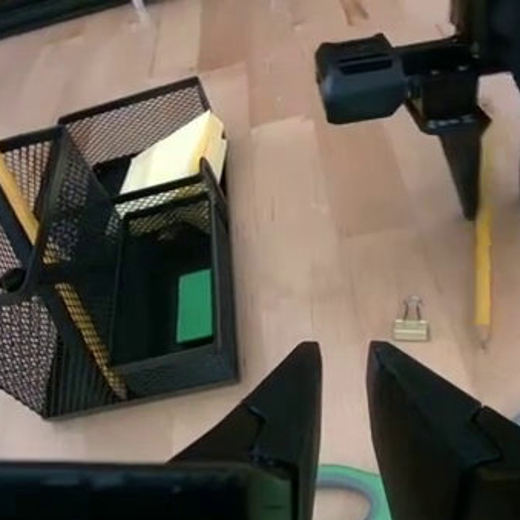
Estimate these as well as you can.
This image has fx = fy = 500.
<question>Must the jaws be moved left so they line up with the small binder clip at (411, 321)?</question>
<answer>Nope</answer>
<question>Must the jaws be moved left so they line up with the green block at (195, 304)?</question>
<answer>Yep</answer>
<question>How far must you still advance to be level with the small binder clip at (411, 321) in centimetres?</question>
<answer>13 centimetres</answer>
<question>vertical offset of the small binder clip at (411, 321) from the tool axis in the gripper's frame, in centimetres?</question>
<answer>Down: 5 centimetres</answer>
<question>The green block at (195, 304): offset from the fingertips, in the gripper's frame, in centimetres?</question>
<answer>Left: 6 centimetres, down: 5 centimetres and forward: 15 centimetres</answer>
